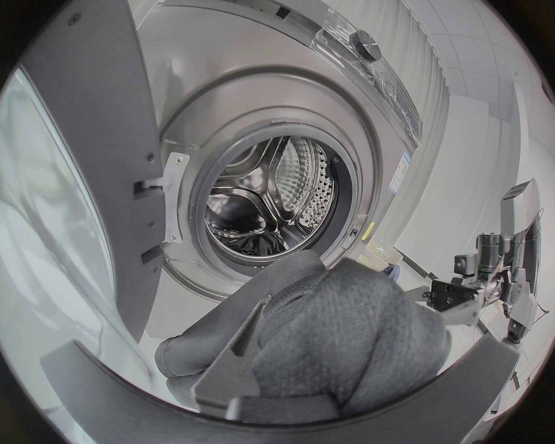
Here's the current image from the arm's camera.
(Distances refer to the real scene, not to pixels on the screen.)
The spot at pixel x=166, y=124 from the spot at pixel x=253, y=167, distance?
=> approximately 345mm
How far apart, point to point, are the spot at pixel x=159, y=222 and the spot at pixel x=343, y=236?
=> approximately 349mm
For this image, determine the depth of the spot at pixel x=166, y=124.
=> approximately 126mm
